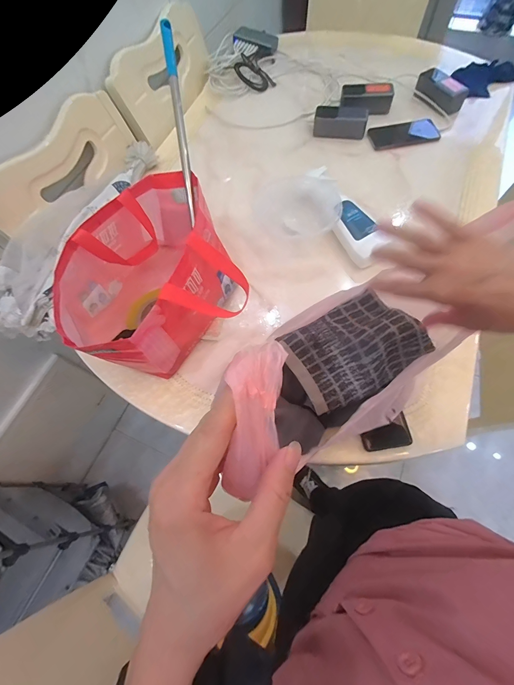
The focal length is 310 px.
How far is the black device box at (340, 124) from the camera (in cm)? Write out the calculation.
Endpoints: (313, 120), (366, 124)
True span ≈ 13.7 cm
Apparent span = sqrt((366 - 313)^2 + (124 - 120)^2) = 53 px
Depth = focal length * true span / apparent span = 310 * 13.7 / 53 = 80.1 cm
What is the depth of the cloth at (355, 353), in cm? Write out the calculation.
Endpoints: (297, 380), (417, 319)
True span ≈ 19.4 cm
Apparent span = sqrt((417 - 297)^2 + (380 - 319)^2) = 135 px
Depth = focal length * true span / apparent span = 310 * 19.4 / 135 = 44.5 cm
